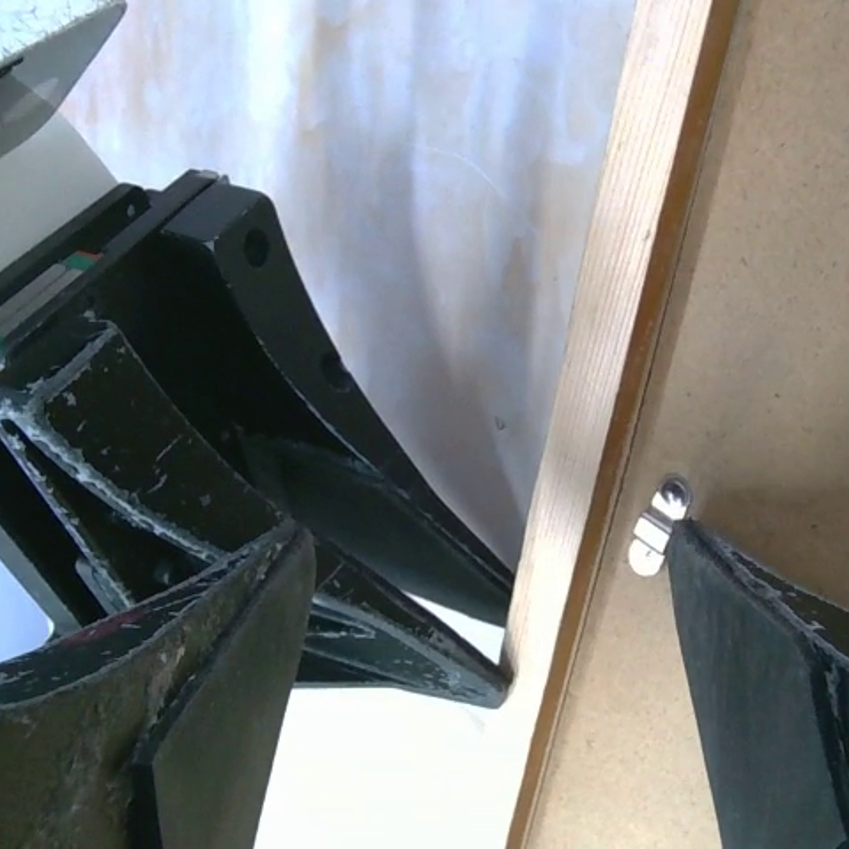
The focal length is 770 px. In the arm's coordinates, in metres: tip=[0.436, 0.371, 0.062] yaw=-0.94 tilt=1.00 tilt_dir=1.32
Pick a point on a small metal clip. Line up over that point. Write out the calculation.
Small metal clip: at (674, 499)
Spot straight below the gripper: (553, 517)
Offset right in the image ≈ 0.025 m
Offset up in the image ≈ 0.008 m
Image right, in the arm's axes = (cos(yaw), sin(yaw)) = (cos(-0.94), sin(-0.94)) = (0.590, -0.808)
Image up, in the arm's axes = (-sin(yaw), cos(yaw)) = (0.808, 0.590)
Move = offset right × image right + offset up × image up = 0.025 × (0.590, -0.808) + 0.008 × (0.808, 0.590) = (0.021, -0.015) m
Goal = tip + move = (0.436, 0.371) + (0.021, -0.015) = (0.457, 0.356) m
Distance to move = √(0.021² + (-0.015)²) = 0.026 m
Lined up before moving (within 0.02 m)? 0.026 ≥ 0.02, so no
